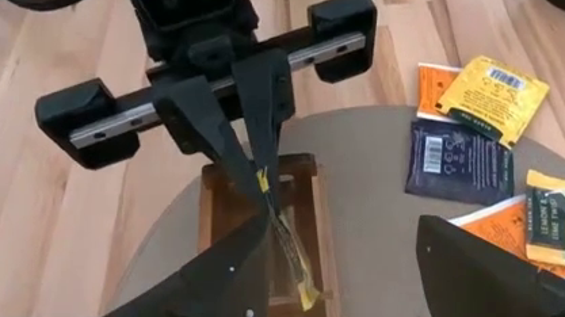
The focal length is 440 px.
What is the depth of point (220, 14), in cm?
22.3
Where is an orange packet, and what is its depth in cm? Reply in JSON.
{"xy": [436, 76], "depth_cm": 36.9}
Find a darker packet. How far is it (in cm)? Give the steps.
Location: (461, 170)
Opposite edges: (411, 156), (512, 170)
Apparent size = sqrt((512 - 411)^2 + (170 - 156)^2) = 102 px
Real size: about 7.3 cm
Depth = focal length * real size / apparent size = 440 * 7.3 / 102 = 31.5 cm
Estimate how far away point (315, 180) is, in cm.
27.1
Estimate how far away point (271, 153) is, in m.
0.214
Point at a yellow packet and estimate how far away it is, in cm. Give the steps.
Location: (491, 100)
Opposite edges: (456, 80), (531, 117)
Apparent size = sqrt((531 - 456)^2 + (117 - 80)^2) = 84 px
Real size: about 6.4 cm
Depth = focal length * real size / apparent size = 440 * 6.4 / 84 = 33.5 cm
